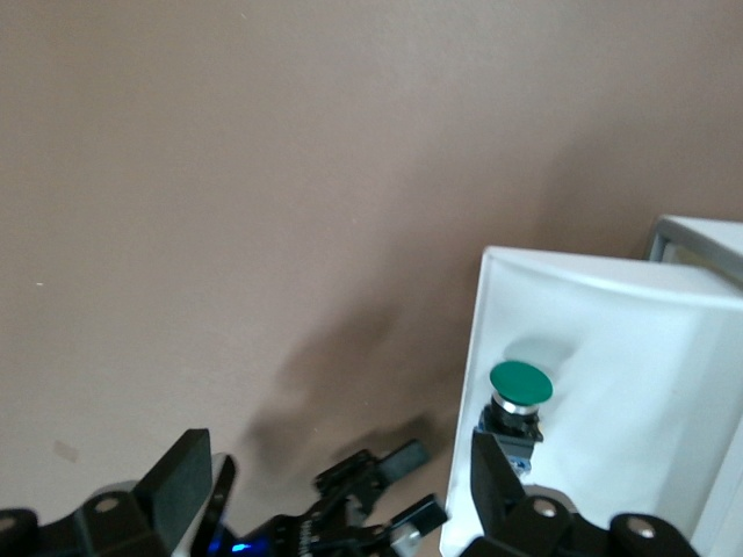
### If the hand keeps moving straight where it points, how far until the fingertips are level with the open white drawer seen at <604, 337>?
about 10.4 cm

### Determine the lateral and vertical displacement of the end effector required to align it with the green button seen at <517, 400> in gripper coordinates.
right by 9.8 cm; down by 2.6 cm

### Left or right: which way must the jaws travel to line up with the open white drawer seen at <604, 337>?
right

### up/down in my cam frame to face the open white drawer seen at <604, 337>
up

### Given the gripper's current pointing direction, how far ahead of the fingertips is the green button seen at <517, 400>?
about 10.4 cm

